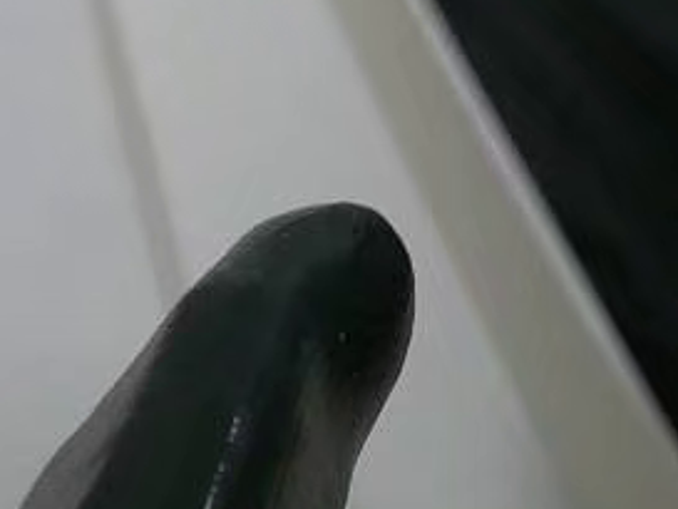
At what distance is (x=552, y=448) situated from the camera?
14.8cm

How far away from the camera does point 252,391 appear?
69mm

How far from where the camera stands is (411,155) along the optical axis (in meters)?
0.184

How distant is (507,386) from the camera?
0.156 m

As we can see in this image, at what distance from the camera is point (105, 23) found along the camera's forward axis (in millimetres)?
206

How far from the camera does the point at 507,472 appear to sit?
0.146 meters

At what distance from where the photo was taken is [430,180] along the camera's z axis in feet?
0.590

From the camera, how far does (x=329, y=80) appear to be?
199 mm

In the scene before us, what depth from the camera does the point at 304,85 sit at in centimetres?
19.8
